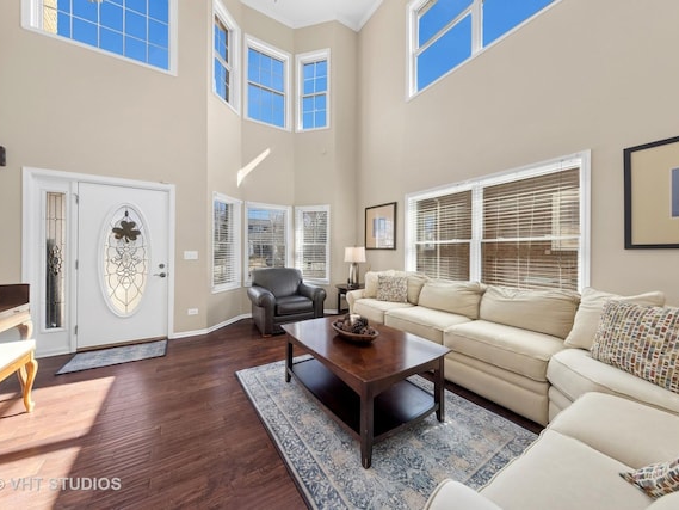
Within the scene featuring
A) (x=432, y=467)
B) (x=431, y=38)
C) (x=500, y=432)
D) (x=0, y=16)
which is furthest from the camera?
(x=431, y=38)

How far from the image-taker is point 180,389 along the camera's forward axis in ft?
8.17

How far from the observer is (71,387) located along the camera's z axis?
97.2 inches

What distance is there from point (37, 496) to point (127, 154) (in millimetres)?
3443

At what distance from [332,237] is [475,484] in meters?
4.25

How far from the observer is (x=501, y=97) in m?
3.24

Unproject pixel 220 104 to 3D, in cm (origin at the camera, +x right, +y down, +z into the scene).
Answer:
(-189, -237, 435)

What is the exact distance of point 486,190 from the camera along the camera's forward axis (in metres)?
3.47

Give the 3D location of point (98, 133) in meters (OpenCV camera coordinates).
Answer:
(-2.92, -1.47, 3.30)

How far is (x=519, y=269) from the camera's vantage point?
126 inches

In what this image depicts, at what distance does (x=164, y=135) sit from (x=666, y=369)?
5.21m

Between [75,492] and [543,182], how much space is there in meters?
4.35

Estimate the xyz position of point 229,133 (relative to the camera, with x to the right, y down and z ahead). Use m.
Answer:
(-1.83, -2.02, 4.57)

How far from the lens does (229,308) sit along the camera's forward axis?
4.68 meters

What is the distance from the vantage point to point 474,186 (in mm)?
3575

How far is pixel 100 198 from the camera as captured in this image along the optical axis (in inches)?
131

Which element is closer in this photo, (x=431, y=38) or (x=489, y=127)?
(x=489, y=127)

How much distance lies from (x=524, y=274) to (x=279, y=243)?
401 centimetres

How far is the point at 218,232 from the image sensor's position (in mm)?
4512

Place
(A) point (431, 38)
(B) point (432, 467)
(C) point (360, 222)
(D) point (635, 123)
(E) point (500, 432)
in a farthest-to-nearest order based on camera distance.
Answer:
(C) point (360, 222), (A) point (431, 38), (D) point (635, 123), (E) point (500, 432), (B) point (432, 467)

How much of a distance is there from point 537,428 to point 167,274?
4.26 m

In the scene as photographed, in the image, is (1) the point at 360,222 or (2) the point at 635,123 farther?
(1) the point at 360,222

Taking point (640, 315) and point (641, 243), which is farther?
point (641, 243)
